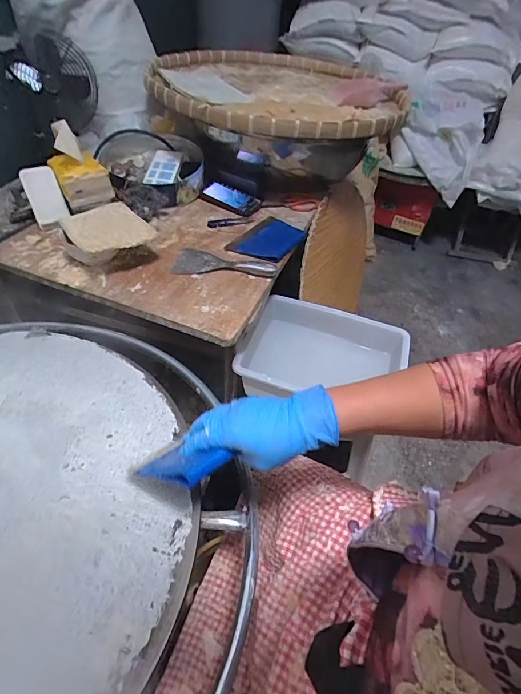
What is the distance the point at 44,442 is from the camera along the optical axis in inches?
19.88

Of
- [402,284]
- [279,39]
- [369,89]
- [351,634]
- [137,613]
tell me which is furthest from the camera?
[279,39]

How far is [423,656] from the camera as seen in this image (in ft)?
0.709

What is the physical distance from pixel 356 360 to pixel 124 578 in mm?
765

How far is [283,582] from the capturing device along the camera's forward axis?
0.501 meters

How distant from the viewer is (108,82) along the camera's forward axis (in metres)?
1.135

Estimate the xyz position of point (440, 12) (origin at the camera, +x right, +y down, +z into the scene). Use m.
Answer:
(0.669, -1.243, 1.443)

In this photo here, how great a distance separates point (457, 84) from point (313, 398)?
1.814m

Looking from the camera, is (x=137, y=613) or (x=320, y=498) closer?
(x=137, y=613)

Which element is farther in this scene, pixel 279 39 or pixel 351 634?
pixel 279 39

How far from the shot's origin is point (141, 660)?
36.3 cm

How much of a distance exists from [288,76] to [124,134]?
722 millimetres

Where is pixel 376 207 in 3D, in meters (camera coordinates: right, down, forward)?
(0.562, -0.676, 1.881)

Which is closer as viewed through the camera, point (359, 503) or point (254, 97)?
point (359, 503)

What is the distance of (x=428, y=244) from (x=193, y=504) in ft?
6.373

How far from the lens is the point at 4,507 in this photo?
1.471 feet

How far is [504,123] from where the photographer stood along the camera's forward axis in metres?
1.496

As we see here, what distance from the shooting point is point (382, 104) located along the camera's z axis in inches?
45.34

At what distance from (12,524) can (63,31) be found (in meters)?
1.215

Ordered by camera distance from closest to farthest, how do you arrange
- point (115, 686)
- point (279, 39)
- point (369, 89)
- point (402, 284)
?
point (115, 686)
point (369, 89)
point (402, 284)
point (279, 39)

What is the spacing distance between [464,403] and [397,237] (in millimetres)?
1848

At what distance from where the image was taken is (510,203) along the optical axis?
1673 millimetres

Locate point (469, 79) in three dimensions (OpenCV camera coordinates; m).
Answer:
(0.846, -1.086, 1.575)
